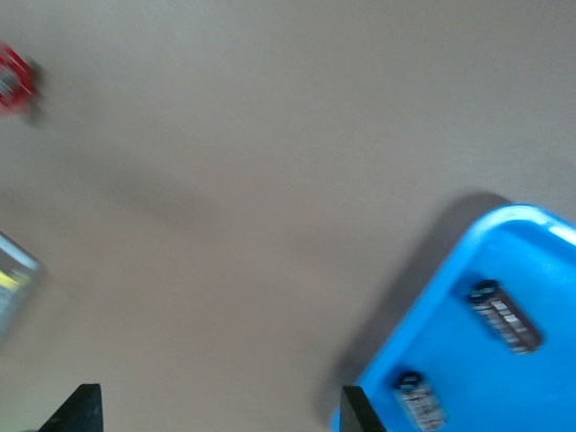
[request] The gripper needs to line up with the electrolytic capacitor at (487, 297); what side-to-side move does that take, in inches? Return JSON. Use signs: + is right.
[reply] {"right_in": 8.0}
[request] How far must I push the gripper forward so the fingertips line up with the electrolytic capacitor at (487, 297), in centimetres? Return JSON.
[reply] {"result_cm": 15.8}
